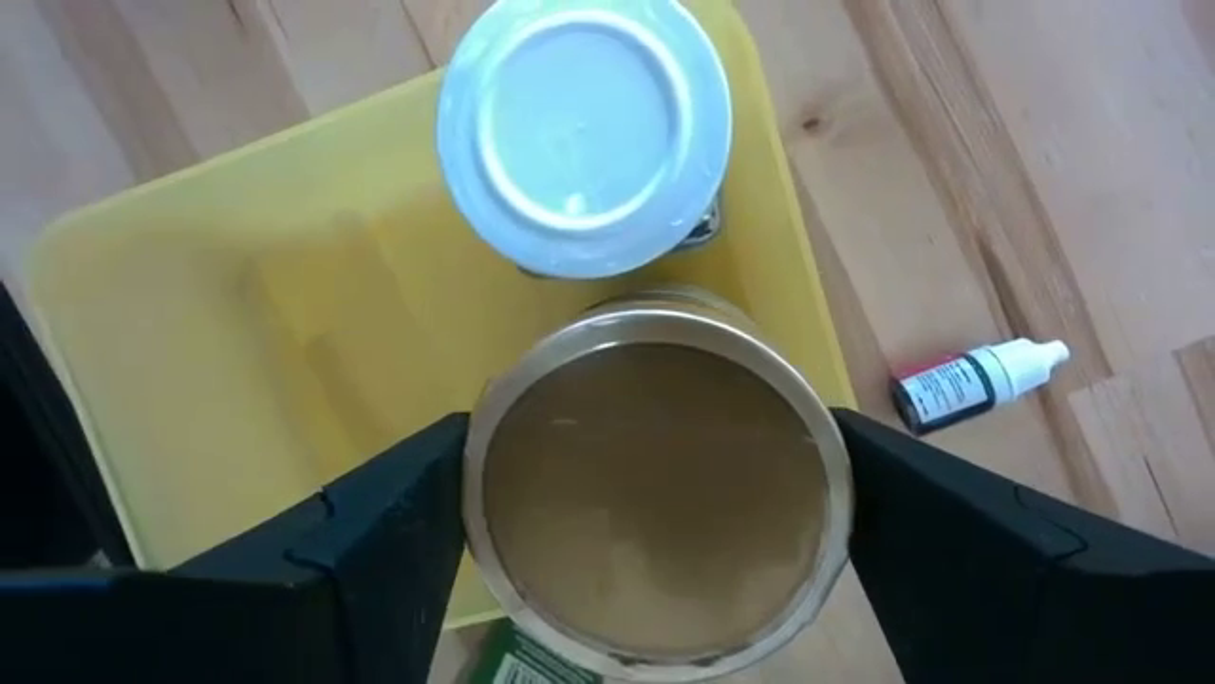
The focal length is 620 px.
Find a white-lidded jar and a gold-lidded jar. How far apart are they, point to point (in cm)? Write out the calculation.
White-lidded jar: pixel (583, 133), depth: about 9.4 cm
Gold-lidded jar: pixel (655, 483), depth: about 9.3 cm
Offset in the image plane: about 5.4 cm
Depth offset = 9.4 - 9.3 = 0.1 cm
Total distance = sqrt(offset in the image plane^2 + depth offset^2) = sqrt(5.4^2 + 0.1^2) = 5.4 cm
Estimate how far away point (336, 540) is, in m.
0.06
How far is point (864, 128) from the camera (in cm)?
18.6
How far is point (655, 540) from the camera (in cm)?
9.3
